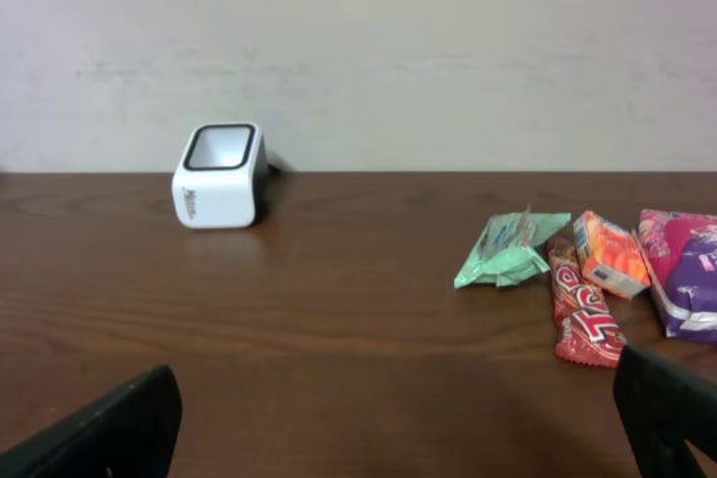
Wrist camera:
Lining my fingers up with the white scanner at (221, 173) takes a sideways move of 18.0 cm left.
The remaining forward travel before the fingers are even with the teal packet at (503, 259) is 25.6 cm.
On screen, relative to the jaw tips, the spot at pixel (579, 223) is higher.
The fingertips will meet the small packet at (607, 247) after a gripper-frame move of 18.7 cm right, 8.9 cm down and 26.0 cm forward.
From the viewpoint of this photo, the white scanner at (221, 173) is 46.1 cm away.
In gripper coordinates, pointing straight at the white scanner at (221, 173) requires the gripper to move down.
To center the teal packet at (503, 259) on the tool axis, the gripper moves 9.9 cm right and 9.9 cm down.
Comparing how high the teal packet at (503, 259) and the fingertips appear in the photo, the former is higher.
